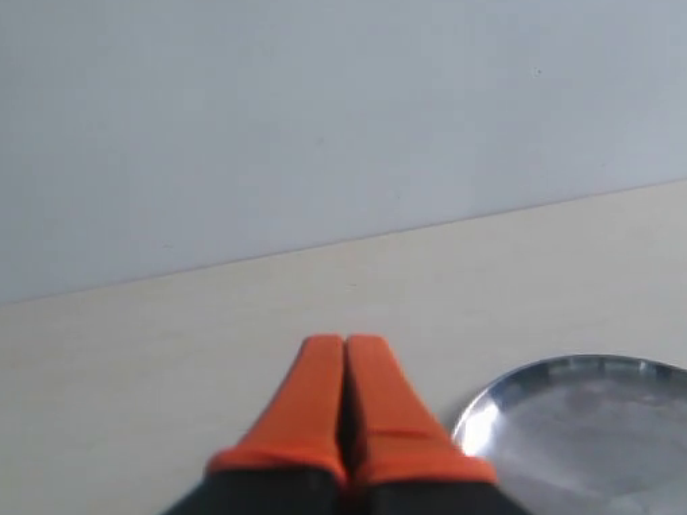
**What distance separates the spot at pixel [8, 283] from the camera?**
0.662 m.

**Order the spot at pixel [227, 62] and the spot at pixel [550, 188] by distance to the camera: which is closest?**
The spot at pixel [227, 62].

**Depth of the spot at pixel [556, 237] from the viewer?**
0.708 m.

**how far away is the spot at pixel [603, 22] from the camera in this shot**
0.661 m.

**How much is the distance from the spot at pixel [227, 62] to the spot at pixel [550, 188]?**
0.393 m.

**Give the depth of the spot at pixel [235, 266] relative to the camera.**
0.707 m.

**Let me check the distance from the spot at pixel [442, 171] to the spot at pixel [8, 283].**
0.454 m.

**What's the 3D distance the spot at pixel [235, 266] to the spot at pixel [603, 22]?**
0.453 m.

